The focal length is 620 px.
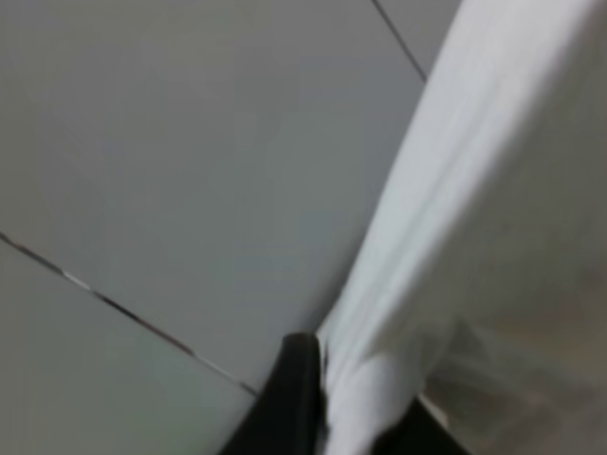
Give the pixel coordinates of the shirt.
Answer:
(484, 185)

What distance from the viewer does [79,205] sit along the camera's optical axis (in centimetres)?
38.7

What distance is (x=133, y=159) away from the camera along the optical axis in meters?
0.40

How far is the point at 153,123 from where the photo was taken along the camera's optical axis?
39.4 centimetres

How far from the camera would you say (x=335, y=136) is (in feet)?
1.60

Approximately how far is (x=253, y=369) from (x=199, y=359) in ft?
0.19

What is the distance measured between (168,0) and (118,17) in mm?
33

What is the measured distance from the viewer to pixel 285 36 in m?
0.43

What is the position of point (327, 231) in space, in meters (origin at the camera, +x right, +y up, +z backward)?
(0.020, -0.003, -0.520)

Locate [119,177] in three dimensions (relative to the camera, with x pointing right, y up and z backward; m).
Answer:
(-0.116, 0.031, -0.394)

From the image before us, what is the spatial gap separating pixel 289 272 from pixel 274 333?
0.06 m

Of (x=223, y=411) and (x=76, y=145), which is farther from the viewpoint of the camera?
(x=223, y=411)

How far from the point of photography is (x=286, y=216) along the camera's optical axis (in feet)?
1.60

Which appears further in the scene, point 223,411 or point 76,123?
point 223,411

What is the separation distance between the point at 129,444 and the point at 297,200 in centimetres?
22.7

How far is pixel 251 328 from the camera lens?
1.668ft

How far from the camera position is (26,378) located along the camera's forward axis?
1.349ft
